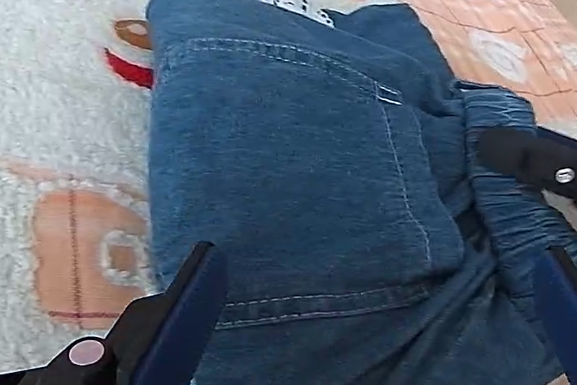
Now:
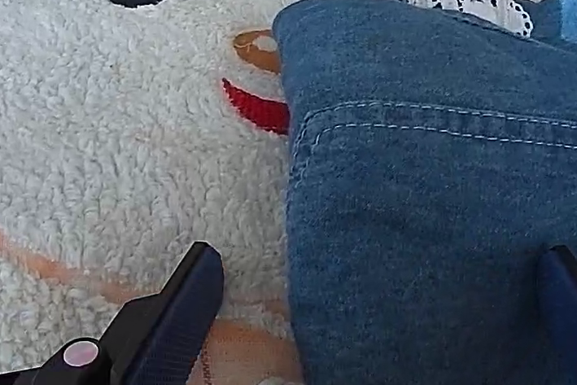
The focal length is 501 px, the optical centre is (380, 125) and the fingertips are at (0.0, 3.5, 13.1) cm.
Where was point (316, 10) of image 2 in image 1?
out of view
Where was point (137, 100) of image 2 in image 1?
[45, 54]
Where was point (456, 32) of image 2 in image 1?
[270, 12]
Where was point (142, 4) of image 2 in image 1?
out of view
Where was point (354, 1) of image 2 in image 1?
out of view
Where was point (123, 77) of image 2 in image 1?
[37, 38]
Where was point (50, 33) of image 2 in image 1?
out of view
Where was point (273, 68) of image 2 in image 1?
[140, 45]
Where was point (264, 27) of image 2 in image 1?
[137, 17]
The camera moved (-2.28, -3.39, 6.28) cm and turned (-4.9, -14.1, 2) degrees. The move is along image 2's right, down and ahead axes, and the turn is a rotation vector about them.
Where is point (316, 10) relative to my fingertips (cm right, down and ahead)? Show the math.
Match in image 1: out of view, so can't triangulate
Estimated depth: about 13.6 cm
Right of the camera = (x - centre x) * depth / focal length = (316 - 380) * 13.6 / 501 = -1.7 cm
Down from the camera = (y - centre y) * depth / focal length = (10 - 125) * 13.6 / 501 = -3.1 cm
From the fingertips = (right, down, depth) - fingertips = (-1.7, -3.1, 13.6) - (0.0, 3.5, 13.1) = (-1.7, -6.6, 0.5) cm
If I closed now, would that point be between the fingertips? no
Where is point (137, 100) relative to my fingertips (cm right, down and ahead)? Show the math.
Match in image 1: (45, 54)
Lens distortion: too large to triangulate
Estimated depth: about 13.8 cm
Right of the camera: about -7.3 cm
Down from the camera: about -0.7 cm
From the fingertips = (right, down, depth) - fingertips = (-7.3, -0.7, 13.8) - (0.0, 3.5, 13.1) = (-7.3, -4.2, 0.7) cm
If I closed now, would that point be between the fingertips? no
